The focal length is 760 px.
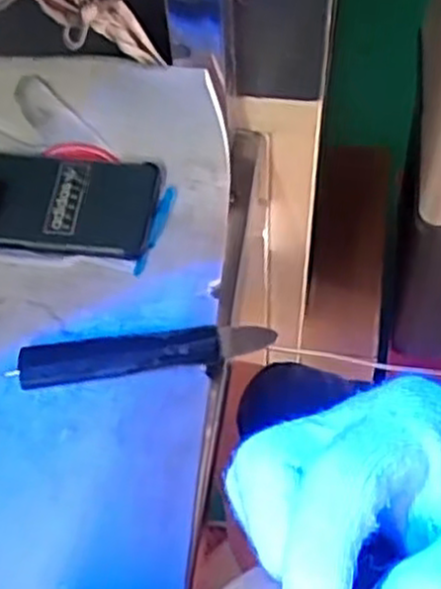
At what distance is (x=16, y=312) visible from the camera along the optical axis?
1.790ft

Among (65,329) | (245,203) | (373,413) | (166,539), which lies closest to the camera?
(373,413)

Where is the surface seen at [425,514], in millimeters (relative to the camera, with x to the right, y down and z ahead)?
(71, 75, 272)

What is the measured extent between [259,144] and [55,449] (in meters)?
0.302

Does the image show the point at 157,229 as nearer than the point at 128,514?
No

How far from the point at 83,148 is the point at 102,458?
236mm

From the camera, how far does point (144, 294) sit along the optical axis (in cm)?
55.0

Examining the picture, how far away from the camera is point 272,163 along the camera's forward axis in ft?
2.192

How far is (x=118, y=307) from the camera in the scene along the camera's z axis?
0.546 m

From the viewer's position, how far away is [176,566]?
468 mm

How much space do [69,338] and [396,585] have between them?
13.02 inches

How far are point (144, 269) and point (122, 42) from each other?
162 mm

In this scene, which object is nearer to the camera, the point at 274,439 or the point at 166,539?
the point at 274,439

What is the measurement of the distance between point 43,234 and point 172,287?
0.338ft

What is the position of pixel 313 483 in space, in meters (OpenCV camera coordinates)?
(0.029, 0.057, 0.240)

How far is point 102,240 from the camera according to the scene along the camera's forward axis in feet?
1.826

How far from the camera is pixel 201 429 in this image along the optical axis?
1.640ft

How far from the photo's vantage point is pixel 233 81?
1.912ft

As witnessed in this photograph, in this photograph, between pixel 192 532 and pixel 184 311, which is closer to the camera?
pixel 192 532

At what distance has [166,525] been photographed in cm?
47.8

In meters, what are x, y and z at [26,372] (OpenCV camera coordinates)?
(-0.126, 0.049, 0.511)

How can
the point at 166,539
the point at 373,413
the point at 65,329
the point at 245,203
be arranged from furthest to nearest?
the point at 245,203 > the point at 65,329 > the point at 166,539 > the point at 373,413

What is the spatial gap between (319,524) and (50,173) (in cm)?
41.3
